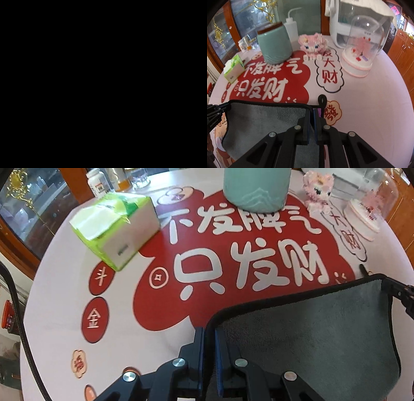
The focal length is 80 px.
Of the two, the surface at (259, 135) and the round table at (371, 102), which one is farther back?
the round table at (371, 102)
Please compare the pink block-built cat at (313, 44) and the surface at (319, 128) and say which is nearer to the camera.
the surface at (319, 128)
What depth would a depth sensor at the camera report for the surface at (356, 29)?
about 5.7 inches
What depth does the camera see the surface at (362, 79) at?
about 8.3 inches
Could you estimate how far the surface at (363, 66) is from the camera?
about 7.4 inches
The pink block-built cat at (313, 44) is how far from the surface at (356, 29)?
about 5.3 inches
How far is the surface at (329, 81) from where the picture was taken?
about 8.4 inches
